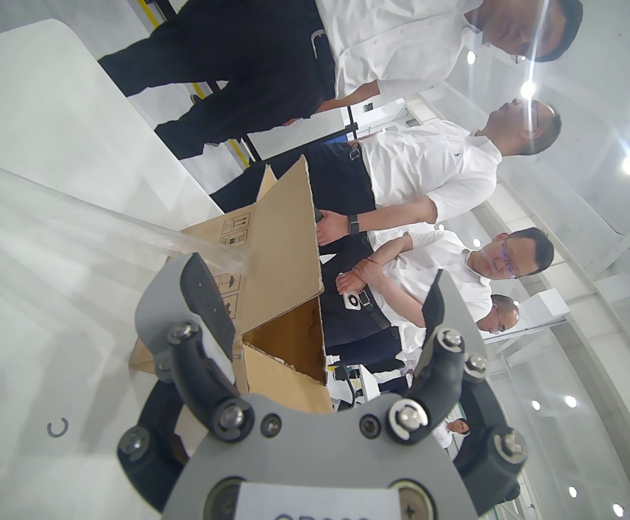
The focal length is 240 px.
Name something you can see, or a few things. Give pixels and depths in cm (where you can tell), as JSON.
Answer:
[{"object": "box", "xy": [285, 236], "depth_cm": 27.6}, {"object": "table", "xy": [60, 146]}]

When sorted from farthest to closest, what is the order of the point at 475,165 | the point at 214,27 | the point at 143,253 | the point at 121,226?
the point at 475,165
the point at 214,27
the point at 143,253
the point at 121,226

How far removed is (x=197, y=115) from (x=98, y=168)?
0.66 metres

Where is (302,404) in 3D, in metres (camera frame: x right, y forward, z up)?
(-0.022, 0.316, -0.197)

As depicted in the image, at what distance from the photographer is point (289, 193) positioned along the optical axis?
12.33 inches

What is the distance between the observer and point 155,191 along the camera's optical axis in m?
0.40

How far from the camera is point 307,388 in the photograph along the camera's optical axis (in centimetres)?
36.1

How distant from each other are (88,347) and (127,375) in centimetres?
5.8

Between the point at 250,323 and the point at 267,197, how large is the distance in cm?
20.0

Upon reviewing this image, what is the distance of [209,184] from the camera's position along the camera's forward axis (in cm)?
168.7

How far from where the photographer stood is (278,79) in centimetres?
73.2

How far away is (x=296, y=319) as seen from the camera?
1.902ft

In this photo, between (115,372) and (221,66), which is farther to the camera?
(221,66)

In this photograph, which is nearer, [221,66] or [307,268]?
[307,268]

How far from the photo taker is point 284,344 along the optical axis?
1.818 feet

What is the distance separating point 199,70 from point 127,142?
1.809 ft

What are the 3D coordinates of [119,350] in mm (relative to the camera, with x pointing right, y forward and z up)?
(-246, 276, -111)

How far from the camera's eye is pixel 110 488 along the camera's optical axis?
217mm
